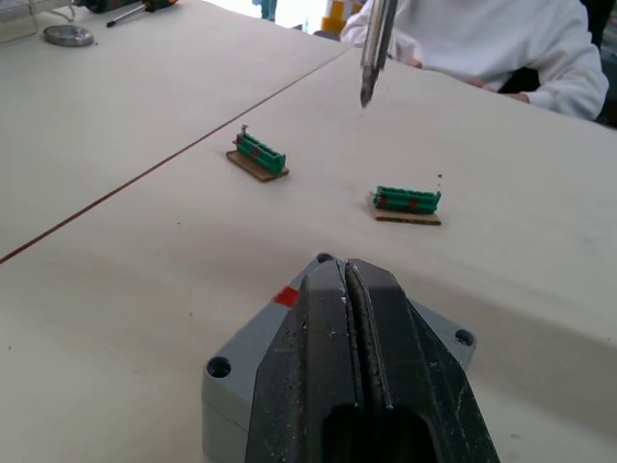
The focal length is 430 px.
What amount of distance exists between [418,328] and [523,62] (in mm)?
1022

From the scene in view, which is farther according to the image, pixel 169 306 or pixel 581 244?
pixel 581 244

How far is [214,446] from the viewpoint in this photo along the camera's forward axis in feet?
0.513

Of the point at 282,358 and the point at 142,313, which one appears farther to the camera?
the point at 142,313

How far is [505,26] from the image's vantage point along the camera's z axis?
90.0cm

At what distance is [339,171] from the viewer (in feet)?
1.144

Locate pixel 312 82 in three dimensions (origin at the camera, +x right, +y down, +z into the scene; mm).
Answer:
(5, -168, 489)

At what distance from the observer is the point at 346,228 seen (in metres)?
0.295

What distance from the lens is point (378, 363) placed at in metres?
0.064

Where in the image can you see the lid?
(264,333)

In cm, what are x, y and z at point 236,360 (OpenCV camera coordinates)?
(-2.4, 4.3, 14.1)

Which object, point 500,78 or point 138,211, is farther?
point 500,78

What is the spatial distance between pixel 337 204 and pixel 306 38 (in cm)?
39.7

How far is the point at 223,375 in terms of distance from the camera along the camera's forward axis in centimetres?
14.2

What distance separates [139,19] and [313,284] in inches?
24.09

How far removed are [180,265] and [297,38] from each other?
1.557 feet

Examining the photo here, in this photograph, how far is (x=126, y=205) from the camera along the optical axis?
27.4 centimetres

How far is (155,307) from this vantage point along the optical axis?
0.712 feet
